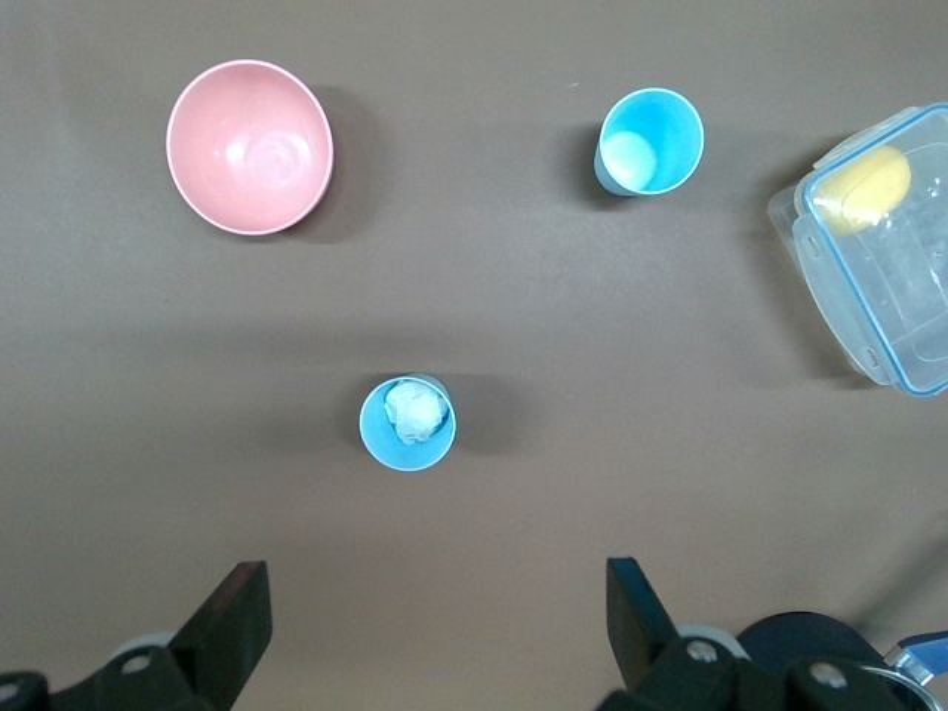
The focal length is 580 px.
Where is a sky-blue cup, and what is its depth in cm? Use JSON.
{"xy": [649, 147], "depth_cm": 49.1}
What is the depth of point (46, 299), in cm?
52.7
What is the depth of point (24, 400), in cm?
54.2
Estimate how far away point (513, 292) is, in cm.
51.7
